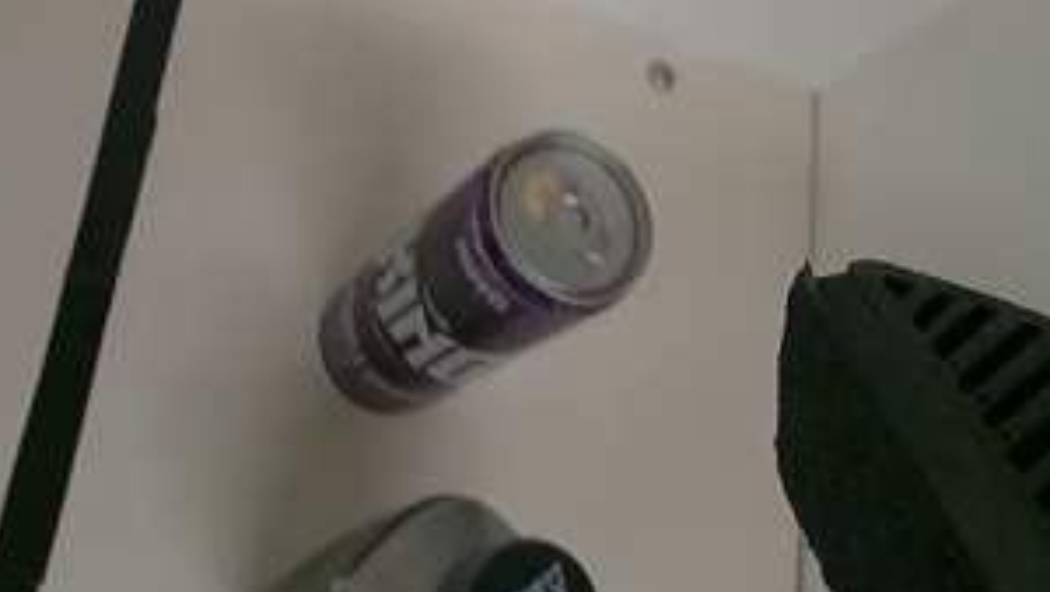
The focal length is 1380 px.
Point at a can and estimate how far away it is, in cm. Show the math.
Pixel: (537, 239)
Edges: (428, 215), (538, 342)
Size in pixels = √((538 − 428)² + (342 − 215)²) = 168 px
Actual size ≈ 5.2 cm
Distance from the camera = focal length × actual size ÷ size in pixels = 1380 × 5.2 ÷ 168 = 42.7 cm
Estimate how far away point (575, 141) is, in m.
0.416
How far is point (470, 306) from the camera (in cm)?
41.9
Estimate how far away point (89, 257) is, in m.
0.504
